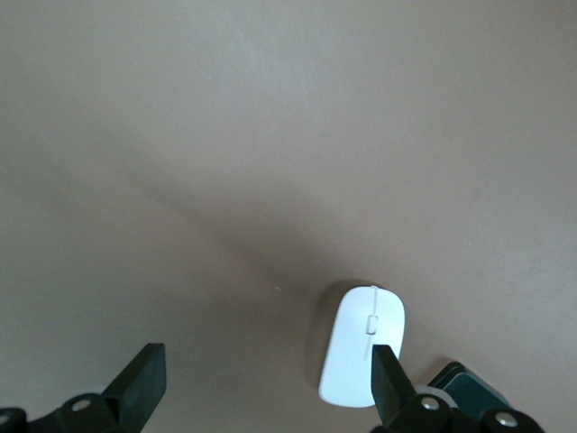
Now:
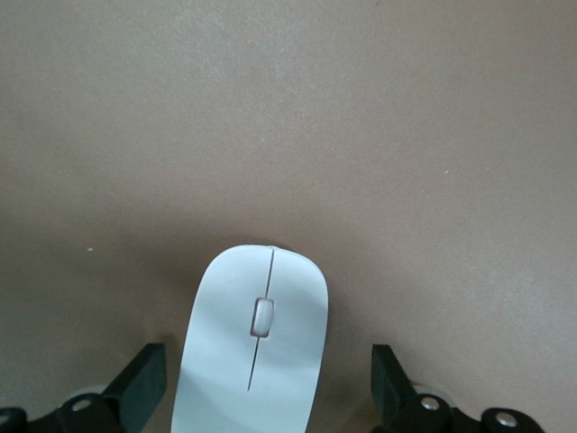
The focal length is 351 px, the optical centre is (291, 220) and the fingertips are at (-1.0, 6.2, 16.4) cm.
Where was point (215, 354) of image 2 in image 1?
[346, 343]
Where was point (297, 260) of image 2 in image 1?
[389, 295]
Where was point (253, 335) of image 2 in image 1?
[367, 333]
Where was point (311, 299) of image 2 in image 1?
[396, 316]
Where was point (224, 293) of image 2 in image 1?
[351, 312]
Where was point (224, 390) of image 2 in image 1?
[351, 361]
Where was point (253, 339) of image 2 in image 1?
[367, 335]
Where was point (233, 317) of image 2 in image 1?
[356, 325]
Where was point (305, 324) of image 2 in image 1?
[393, 328]
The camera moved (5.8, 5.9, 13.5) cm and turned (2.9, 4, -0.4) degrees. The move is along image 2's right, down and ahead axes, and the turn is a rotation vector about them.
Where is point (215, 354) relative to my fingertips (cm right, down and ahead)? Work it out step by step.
In image 1: (346, 343)
Lens distortion: small
Without the rotation = (346, 343) rotated by (-2.9, -4, 0.4) degrees = (321, 362)
Shift in x = 321 - 215 = 106 px
Pixels from centre = 321 - 291 = 30 px
Depth = (focal length * move right - pixels from centre * move ahead) / shift = (351 * 5.8 - 30 * 13.5) / 106 = (2035.8 - 405) / 106 = 1630.8 / 106 = 15.4 cm
Right of the camera = (x - centre x) * depth / focal length = (215 - 291) * 15.4 / 351 = -3.3 cm
Down from the camera = (y - centre y) * depth / focal length = (354 - 220) * 15.4 / 351 = 5.9 cm
Offset = (right, down, depth) - fingertips = (-3.3, 5.9, 15.4) - (-1.0, 6.2, 16.4) = (-2.3, -0.3, -1.0) cm
Is that point where the fingertips would close? maybe
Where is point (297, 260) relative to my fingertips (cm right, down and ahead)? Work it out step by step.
In image 1: (389, 295)
Lens distortion: small
Without the rotation = (389, 295) rotated by (-2.9, -4, 0.4) degrees = (363, 313)
Shift in x = 363 - 297 = 66 px
Pixels from centre = 363 - 291 = 72 px
Depth = (focal length * move right - pixels from centre * move ahead) / shift = (351 * 5.8 - 72 * 13.5) / 66 = (2035.8 - 972) / 66 = 1063.8 / 66 = 16.1 cm
Right of the camera = (x - centre x) * depth / focal length = (297 - 291) * 16.1 / 351 = 0.3 cm
Down from the camera = (y - centre y) * depth / focal length = (260 - 220) * 16.1 / 351 = 1.8 cm
Offset = (right, down, depth) - fingertips = (0.3, 1.8, 16.1) - (-1.0, 6.2, 16.4) = (1.3, -4.4, -0.3) cm
Is that point where the fingertips would close? no
